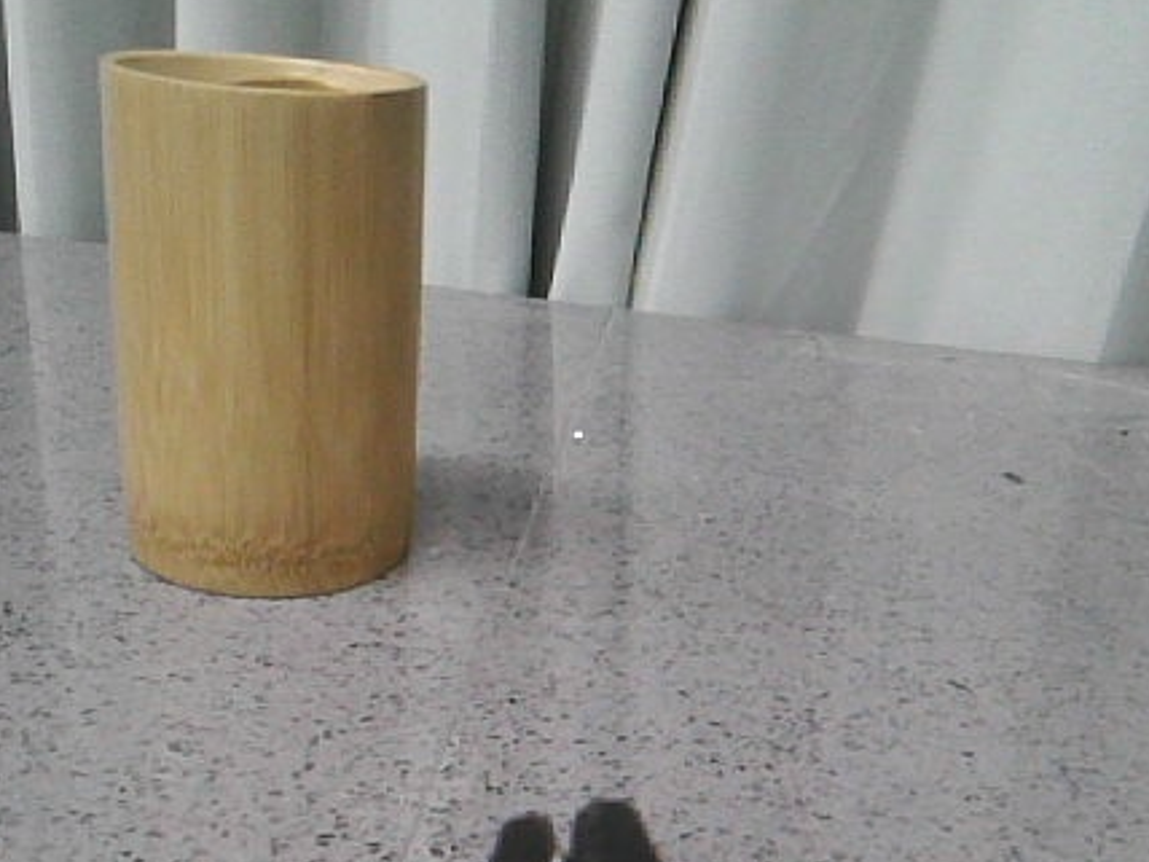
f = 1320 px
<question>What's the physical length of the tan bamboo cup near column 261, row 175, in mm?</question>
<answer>148</answer>
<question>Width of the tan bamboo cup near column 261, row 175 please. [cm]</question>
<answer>7.7</answer>
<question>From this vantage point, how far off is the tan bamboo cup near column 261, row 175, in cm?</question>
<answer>30.3</answer>
